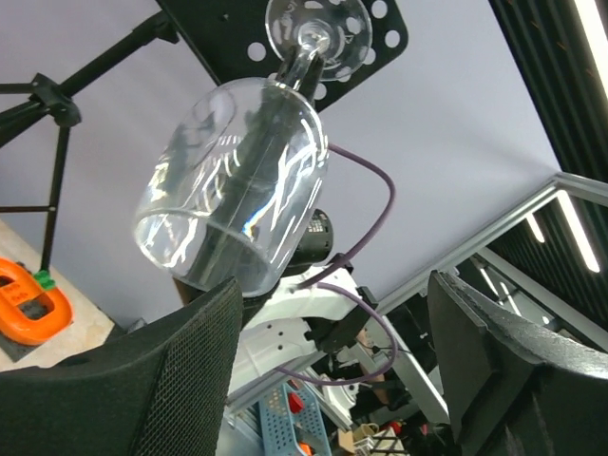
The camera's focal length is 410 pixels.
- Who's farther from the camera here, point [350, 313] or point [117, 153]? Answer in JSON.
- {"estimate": "point [117, 153]"}
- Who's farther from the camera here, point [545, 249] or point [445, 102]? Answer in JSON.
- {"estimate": "point [545, 249]"}
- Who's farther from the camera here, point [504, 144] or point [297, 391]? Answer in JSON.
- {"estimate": "point [297, 391]"}
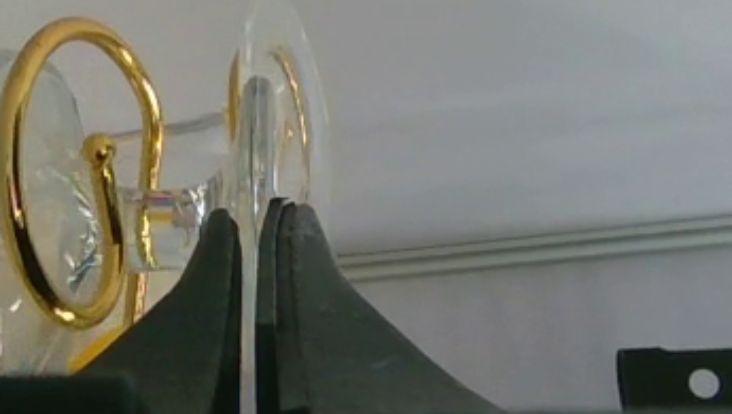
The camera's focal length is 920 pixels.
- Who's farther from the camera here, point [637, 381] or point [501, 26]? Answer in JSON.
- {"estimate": "point [637, 381]"}
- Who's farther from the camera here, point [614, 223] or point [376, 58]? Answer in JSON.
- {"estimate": "point [614, 223]"}
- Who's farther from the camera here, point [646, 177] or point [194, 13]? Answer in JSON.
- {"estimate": "point [646, 177]"}
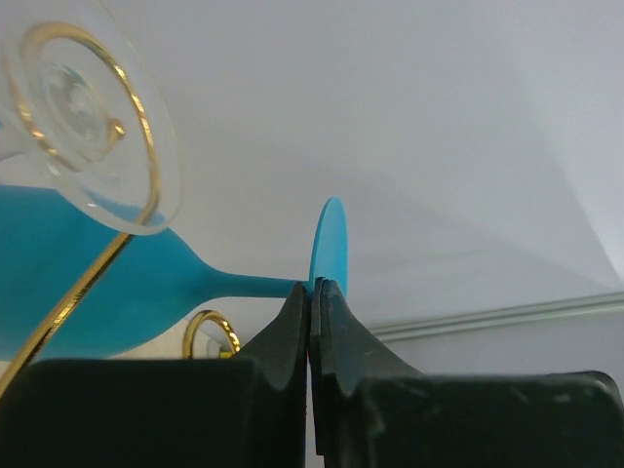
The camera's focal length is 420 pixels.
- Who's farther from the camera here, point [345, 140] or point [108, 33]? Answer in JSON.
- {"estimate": "point [345, 140]"}
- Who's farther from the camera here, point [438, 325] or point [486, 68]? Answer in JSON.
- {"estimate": "point [438, 325]"}
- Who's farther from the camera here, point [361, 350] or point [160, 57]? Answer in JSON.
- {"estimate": "point [160, 57]"}
